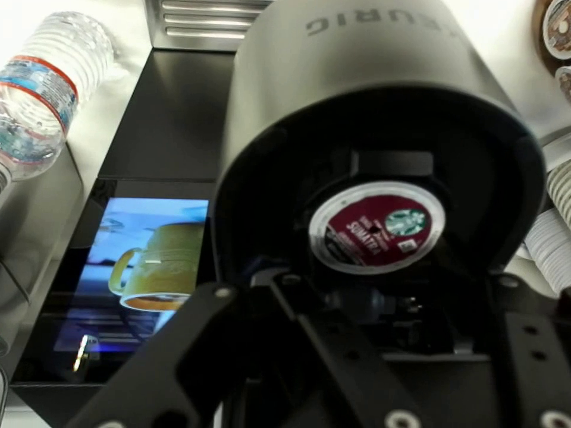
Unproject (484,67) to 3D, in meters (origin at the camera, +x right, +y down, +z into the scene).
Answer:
(0.067, -0.049, 0.146)

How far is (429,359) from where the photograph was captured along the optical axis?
0.314 ft

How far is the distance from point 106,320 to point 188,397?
0.126 m

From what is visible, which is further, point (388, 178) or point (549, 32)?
point (549, 32)

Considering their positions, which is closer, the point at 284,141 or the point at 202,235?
the point at 284,141

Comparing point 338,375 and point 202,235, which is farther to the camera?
point 202,235

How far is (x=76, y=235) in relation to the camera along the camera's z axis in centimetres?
22.7

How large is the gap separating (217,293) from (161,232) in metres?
0.127

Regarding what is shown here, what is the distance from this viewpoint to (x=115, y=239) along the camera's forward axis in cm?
22.8

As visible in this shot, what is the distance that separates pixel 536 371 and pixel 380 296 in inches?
4.28

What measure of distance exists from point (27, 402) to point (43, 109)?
19.4 cm

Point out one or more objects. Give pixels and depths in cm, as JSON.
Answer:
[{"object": "round well", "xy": [376, 228], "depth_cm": 15.7}]

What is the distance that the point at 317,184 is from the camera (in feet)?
0.475

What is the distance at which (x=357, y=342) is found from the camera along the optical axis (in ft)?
0.300

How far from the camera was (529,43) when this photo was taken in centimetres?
41.1

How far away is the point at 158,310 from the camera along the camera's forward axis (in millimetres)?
202

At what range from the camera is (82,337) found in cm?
19.0

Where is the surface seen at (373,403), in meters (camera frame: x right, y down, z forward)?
(0.015, 0.032, 0.072)
